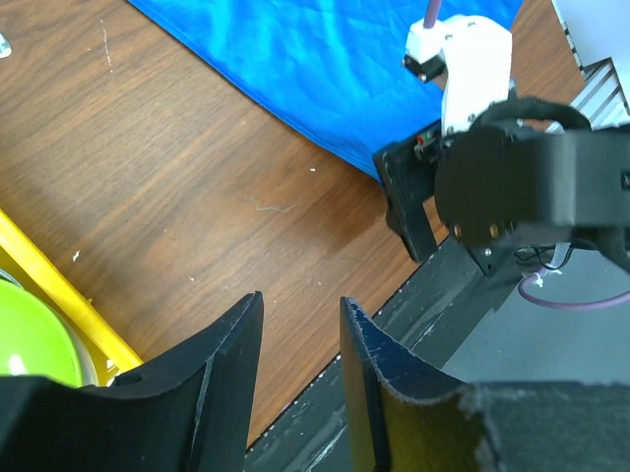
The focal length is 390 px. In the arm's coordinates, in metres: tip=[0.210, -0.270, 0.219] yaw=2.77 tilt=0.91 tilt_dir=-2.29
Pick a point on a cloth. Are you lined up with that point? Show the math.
Cloth: at (318, 61)
Spot straight below the gripper: (213, 265)
Gap right in the image ≈ 0.098 m
Gap up in the image ≈ 0.198 m
Image right, in the arm's axes = (cos(yaw), sin(yaw)) = (cos(2.77), sin(2.77)) = (-0.932, 0.363)
Image up, in the arm's axes = (-sin(yaw), cos(yaw)) = (-0.363, -0.932)
Move = gap right × image right + gap up × image up = 0.098 × (-0.932, 0.363) + 0.198 × (-0.363, -0.932) = (-0.163, -0.149) m
Goal = tip + move = (0.210, -0.270) + (-0.163, -0.149) = (0.047, -0.419) m
Distance to move = √((-0.163)² + (-0.149)²) = 0.221 m
Lined up (within 0.02 m)? 0.221 ≥ 0.02, so no
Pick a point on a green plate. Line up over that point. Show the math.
Green plate: at (35, 341)
Spot straight below the gripper: (213, 265)
Gap right in the image ≈ -0.114 m
Gap up in the image ≈ -0.038 m
Image right, in the arm's axes = (cos(yaw), sin(yaw)) = (cos(2.77), sin(2.77)) = (-0.932, 0.363)
Image up, in the arm's axes = (-sin(yaw), cos(yaw)) = (-0.363, -0.932)
Move = gap right × image right + gap up × image up = -0.114 × (-0.932, 0.363) + (-0.038) × (-0.363, -0.932) = (0.120, -0.006) m
Goal = tip + move = (0.210, -0.270) + (0.120, -0.006) = (0.330, -0.276) m
Distance to move = √(0.120² + (-0.006)²) = 0.120 m
Lined up to begin with (within 0.02 m)? 0.120 ≥ 0.02, so no
